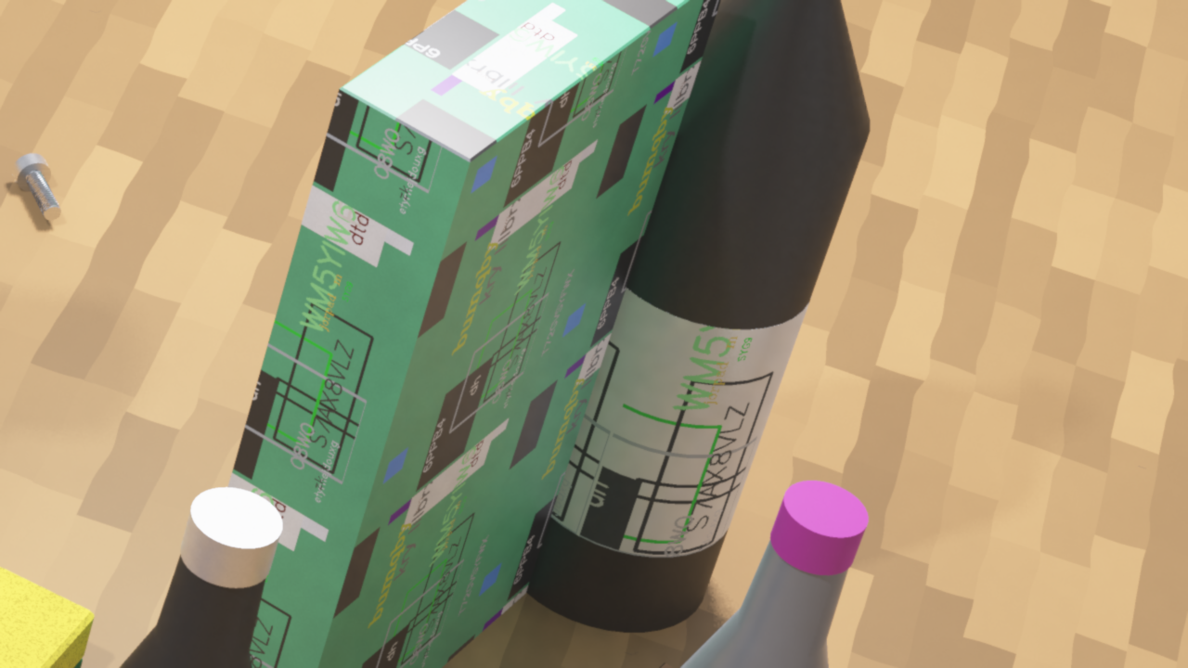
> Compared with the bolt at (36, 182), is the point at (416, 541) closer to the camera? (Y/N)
Y
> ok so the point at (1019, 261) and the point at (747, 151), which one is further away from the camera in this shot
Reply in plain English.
The point at (1019, 261) is farther.
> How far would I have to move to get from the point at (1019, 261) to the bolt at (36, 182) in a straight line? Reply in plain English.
Straight line: 0.47m.
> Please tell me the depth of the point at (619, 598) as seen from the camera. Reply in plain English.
1.96m or so.
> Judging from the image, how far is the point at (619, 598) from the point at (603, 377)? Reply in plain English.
Around 0.10m.
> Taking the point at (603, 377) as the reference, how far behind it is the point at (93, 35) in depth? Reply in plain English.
by 0.30m
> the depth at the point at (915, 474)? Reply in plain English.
I'd say 2.11m.
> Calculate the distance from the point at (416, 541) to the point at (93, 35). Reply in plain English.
Around 0.48m.
